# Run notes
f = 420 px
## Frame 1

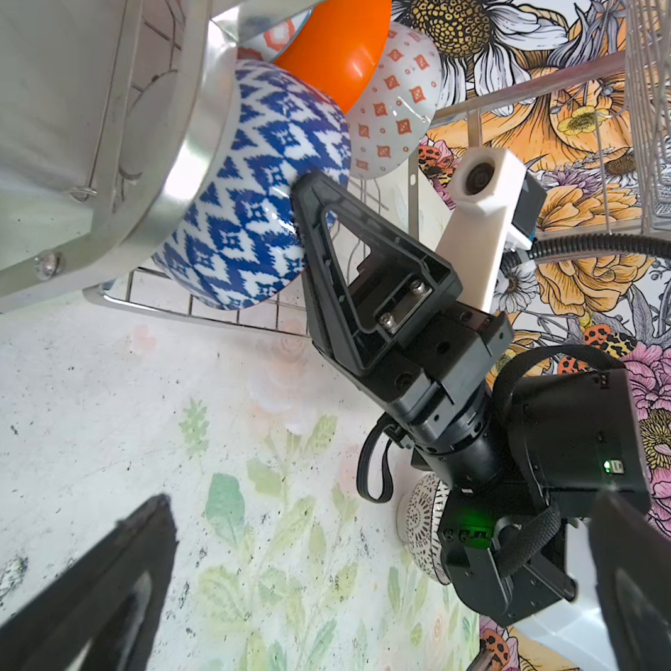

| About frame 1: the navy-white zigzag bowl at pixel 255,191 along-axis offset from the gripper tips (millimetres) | 101 |
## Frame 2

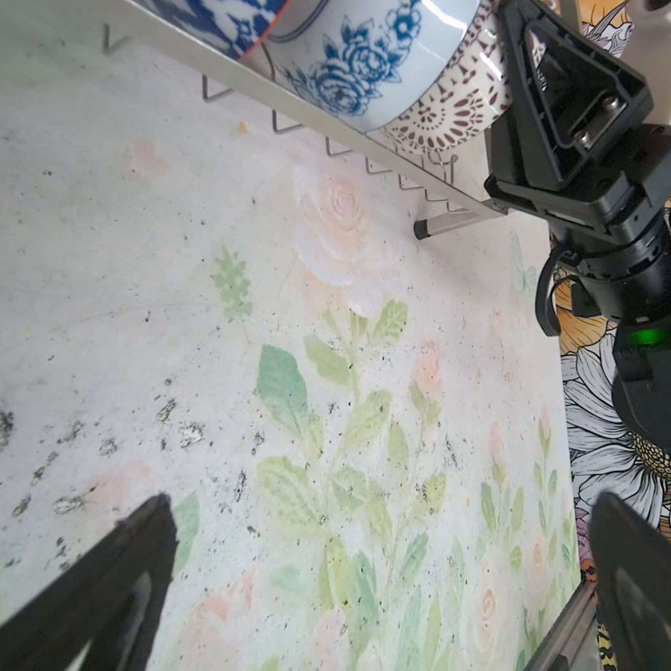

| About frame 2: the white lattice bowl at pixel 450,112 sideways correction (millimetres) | 34 to the right |
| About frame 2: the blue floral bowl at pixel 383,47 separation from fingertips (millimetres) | 139 |
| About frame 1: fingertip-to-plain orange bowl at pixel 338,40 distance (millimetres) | 235 |
